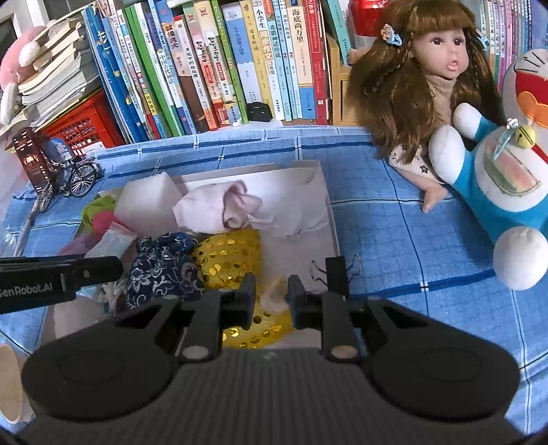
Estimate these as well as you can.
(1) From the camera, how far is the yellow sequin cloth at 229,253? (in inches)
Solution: ~8.0 in.
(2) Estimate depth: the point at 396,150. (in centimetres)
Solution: ~26.5 cm.
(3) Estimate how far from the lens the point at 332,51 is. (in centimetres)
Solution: ~27.9 cm.
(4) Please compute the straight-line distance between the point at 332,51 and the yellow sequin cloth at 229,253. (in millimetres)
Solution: ~286 mm.
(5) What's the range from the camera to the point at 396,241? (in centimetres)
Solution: ~22.3 cm.
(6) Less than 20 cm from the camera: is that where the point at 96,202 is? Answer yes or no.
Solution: No.
